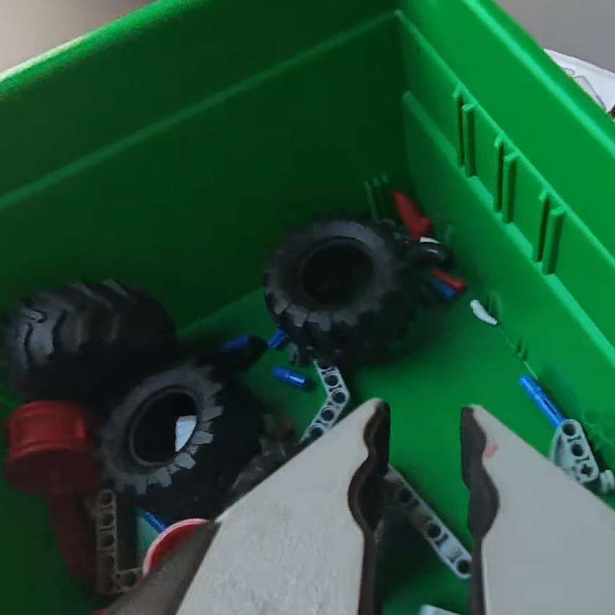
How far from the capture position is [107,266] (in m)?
0.238

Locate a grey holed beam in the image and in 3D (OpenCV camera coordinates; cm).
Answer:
[428, 523], at (4.0, 7.2, 18.3)

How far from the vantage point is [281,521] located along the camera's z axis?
0.302ft

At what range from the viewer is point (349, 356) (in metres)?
0.219

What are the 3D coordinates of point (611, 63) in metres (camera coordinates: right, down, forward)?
(0.146, -0.111, 0.294)

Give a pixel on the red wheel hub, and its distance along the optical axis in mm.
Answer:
(44, 443), 214 mm

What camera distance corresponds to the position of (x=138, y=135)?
0.214 meters

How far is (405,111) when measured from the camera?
23.6 cm

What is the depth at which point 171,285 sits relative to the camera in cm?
25.3

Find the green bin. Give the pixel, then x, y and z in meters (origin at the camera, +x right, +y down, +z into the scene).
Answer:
[105, 127], at (-0.055, -0.047, 0.209)

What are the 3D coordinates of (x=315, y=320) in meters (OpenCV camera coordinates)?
(0.005, 0.007, 0.212)

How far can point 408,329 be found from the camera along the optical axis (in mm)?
239

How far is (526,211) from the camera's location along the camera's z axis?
17.8cm
